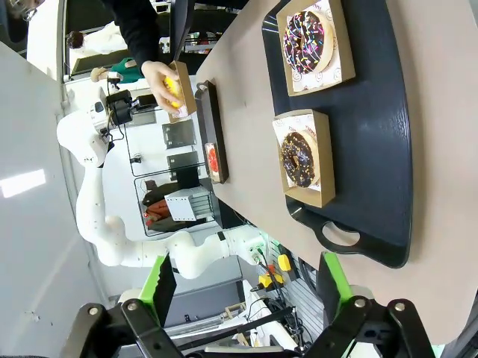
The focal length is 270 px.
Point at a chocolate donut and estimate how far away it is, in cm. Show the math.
Location: (299, 151)
Edge pixels: (298, 132), (301, 186)
Apparent size = sqrt((301 - 298)^2 + (186 - 132)^2) = 54 px
Physical size ≈ 9.0 cm
Depth = focal length * physical size / apparent size = 270 * 9.0 / 54 = 45.0 cm
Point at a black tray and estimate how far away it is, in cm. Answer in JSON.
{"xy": [366, 107], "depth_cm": 30.3}
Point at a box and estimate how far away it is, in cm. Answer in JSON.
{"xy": [339, 71], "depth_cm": 29.8}
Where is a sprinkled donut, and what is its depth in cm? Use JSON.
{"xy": [308, 42], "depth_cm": 32.4}
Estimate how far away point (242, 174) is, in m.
0.832
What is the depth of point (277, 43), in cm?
44.6
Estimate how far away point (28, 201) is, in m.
2.226
